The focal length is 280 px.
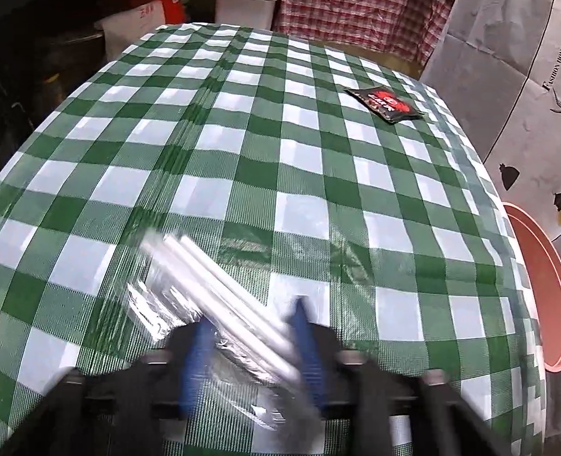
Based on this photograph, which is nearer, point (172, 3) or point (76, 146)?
point (76, 146)

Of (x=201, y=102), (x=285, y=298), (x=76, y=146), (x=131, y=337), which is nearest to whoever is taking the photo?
(x=131, y=337)

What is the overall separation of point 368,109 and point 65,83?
1.552 feet

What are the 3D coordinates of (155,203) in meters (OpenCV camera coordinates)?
(-0.073, -0.014, 0.154)

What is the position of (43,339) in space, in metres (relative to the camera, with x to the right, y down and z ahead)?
(-0.113, 0.054, 0.094)

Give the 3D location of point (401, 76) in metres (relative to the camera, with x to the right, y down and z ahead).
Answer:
(0.212, -0.257, 0.405)

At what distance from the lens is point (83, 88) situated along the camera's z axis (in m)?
0.212

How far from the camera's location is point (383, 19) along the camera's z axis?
807 mm

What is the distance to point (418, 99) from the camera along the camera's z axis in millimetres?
352

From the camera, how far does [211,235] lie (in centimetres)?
14.9

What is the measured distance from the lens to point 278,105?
245 mm

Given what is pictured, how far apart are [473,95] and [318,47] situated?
558mm

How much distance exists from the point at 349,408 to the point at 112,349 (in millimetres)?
103

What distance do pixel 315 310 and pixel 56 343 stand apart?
13.1 cm

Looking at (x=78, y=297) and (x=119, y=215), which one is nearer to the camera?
(x=78, y=297)

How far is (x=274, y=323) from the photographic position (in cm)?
12.7

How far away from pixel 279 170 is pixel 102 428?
0.176 meters

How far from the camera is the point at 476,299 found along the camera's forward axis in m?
0.164

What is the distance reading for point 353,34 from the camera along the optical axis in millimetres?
878

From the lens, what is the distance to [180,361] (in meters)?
0.076

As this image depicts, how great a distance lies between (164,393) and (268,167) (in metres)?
0.156

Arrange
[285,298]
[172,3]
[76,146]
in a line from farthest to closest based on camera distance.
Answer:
1. [172,3]
2. [76,146]
3. [285,298]

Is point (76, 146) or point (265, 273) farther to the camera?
point (76, 146)
